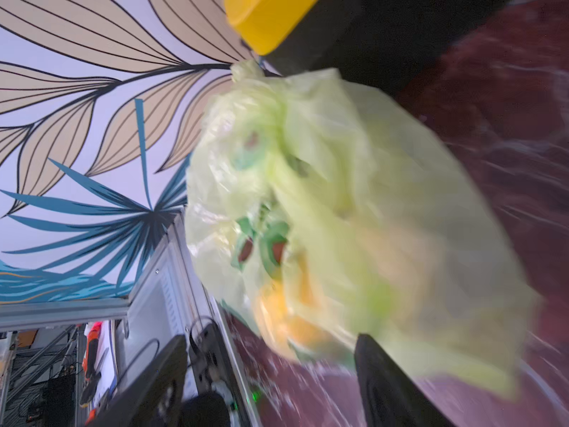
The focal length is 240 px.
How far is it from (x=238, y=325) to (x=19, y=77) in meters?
0.35

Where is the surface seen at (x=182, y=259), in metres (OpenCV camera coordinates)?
(-0.184, 0.077, 0.420)

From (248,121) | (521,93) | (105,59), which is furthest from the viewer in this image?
(105,59)

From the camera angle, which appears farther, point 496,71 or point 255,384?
point 255,384

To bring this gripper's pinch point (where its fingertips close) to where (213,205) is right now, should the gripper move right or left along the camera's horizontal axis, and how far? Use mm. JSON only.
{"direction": "left", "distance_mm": 50}

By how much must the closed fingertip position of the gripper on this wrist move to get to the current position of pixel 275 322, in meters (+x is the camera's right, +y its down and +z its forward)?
(-0.001, 0.011, 0.047)

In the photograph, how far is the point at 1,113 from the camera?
0.24 metres

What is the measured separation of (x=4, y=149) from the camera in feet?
0.86

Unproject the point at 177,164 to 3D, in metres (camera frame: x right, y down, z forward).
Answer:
(-0.179, -0.077, 0.389)

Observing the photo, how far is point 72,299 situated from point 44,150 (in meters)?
0.33

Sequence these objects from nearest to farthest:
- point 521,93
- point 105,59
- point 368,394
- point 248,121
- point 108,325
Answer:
point 368,394, point 248,121, point 521,93, point 105,59, point 108,325

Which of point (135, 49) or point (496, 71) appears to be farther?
point (135, 49)

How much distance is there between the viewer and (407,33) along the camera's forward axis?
169mm

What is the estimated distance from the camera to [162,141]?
352 mm

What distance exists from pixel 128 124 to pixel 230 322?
28.5 centimetres

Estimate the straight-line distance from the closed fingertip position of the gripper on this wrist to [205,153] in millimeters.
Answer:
129

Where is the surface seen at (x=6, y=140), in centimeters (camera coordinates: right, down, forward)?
(-32.5, -8.0, 25.9)

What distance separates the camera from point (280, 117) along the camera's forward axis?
0.15m

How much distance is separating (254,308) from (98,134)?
1.029 feet

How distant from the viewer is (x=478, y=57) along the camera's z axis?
0.632 feet

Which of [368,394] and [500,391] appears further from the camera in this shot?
[500,391]

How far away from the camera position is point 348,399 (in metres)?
0.21

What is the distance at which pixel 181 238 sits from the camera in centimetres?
43.5

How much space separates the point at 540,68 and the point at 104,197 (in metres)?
0.50

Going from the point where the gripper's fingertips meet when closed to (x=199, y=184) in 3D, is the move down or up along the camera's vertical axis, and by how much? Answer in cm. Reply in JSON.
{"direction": "up", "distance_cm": 7.1}

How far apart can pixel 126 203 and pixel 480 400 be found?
1.549 ft

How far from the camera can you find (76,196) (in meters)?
0.34
